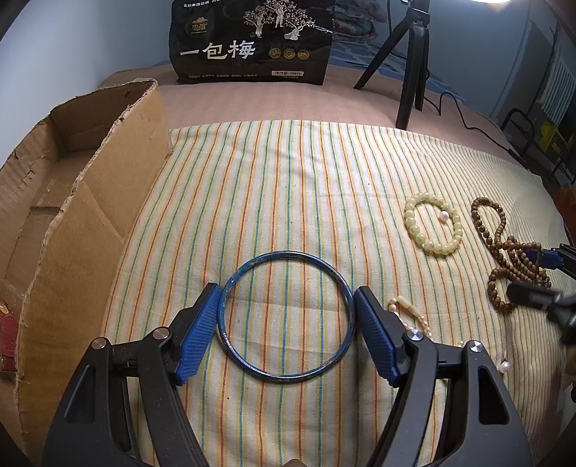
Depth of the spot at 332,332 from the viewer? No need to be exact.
~10 cm.
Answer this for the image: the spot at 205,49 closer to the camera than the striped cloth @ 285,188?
Nope.
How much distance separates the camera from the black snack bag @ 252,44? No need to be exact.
~23 cm.
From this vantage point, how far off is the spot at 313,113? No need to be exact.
~23 cm.
